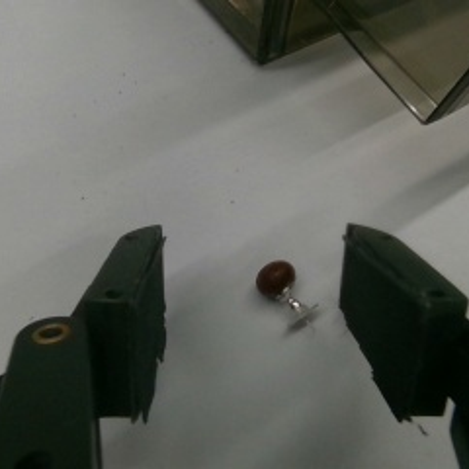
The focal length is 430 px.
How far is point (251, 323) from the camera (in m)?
0.118
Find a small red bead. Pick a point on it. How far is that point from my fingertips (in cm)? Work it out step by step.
Where the fingertips would meet: pixel (245, 262), depth ≈ 11.4 cm
Small red bead: pixel (276, 276), depth ≈ 11.4 cm
Ahead = object depth - fingertip depth = 11.4 - 11.4 = 0.0 cm
Right of the fingertips ≈ 0.8 cm
Down from the fingertips ≈ 0.4 cm
Distance = √(ahead² + right² + down²) = √(0.0² + 0.8² + 0.4²) = 0.9 cm
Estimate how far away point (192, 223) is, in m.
0.132
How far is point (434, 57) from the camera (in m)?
0.099
